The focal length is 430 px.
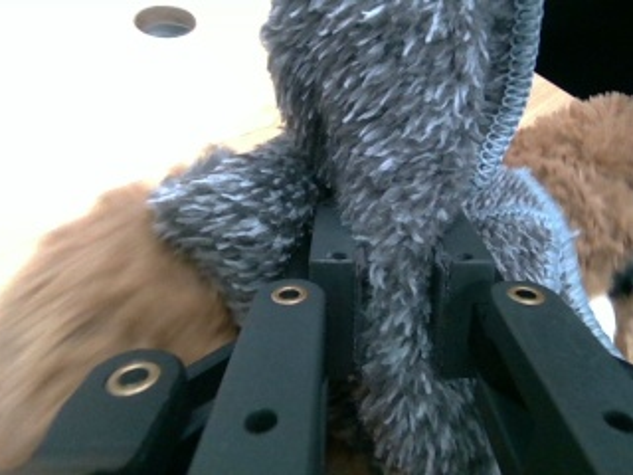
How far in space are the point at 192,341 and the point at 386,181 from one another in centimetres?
6.0

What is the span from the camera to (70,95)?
1.006 feet

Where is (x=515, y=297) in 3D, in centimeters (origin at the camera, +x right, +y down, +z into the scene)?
(3.6, 1.1, 7.4)

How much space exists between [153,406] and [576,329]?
63 millimetres

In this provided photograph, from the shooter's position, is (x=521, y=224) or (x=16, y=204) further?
(x=16, y=204)

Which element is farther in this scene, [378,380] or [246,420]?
[378,380]

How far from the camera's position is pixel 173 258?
109mm

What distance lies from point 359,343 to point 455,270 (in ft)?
0.083

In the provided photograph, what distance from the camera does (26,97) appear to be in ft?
0.984

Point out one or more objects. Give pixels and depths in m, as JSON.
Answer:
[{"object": "grey knit scarf", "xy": [402, 198], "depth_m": 0.089}]

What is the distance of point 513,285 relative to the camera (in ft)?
0.252

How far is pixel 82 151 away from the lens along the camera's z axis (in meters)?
0.279

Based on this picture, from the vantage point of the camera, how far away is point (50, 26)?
0.346 metres

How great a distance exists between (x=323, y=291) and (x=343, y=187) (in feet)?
0.090

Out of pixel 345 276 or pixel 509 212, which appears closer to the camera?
pixel 345 276

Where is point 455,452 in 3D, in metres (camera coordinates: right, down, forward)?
(0.028, 0.043, 0.084)

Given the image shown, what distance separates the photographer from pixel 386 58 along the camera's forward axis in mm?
88

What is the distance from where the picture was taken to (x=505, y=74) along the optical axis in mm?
109
